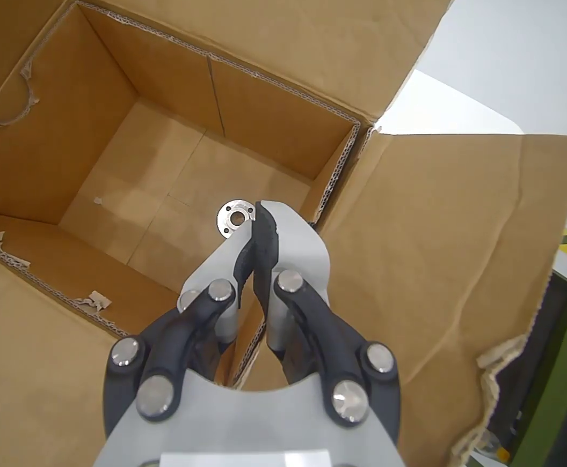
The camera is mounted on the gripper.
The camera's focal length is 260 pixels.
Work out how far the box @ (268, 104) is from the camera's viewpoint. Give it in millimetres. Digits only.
238

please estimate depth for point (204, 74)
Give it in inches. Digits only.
9.1

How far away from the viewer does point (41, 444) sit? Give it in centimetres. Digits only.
13.4

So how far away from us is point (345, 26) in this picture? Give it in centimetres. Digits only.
17.2

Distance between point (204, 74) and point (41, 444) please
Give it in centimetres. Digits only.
30.8

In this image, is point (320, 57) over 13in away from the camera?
No.

